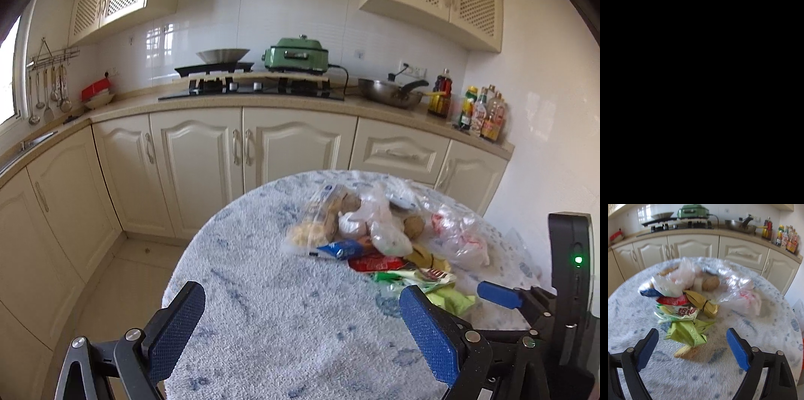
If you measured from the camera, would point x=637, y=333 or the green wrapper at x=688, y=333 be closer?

the green wrapper at x=688, y=333

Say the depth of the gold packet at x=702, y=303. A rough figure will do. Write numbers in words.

seventeen centimetres

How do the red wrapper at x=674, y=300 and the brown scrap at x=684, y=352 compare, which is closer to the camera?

the brown scrap

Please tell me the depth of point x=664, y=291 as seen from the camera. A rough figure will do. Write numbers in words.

fifteen centimetres

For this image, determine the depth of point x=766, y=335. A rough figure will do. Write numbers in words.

sixteen centimetres

